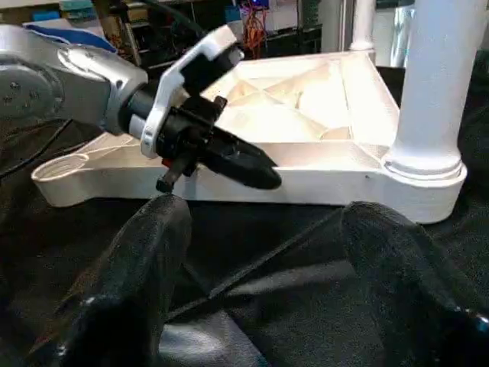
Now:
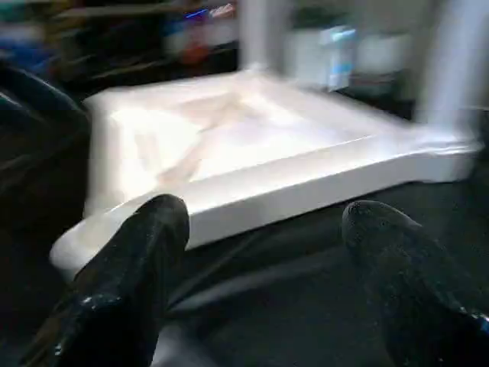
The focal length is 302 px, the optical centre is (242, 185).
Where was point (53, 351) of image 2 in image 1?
on the gripper
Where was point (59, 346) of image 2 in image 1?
on the gripper
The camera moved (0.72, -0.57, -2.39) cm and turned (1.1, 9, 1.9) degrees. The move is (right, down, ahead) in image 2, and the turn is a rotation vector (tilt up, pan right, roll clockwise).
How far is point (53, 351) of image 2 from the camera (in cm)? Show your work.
In image 1: it moves with the camera, so can't triangulate
Depth: about 4.7 cm
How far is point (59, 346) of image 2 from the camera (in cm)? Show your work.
In image 1: it moves with the camera, so can't triangulate
Depth: about 4.8 cm
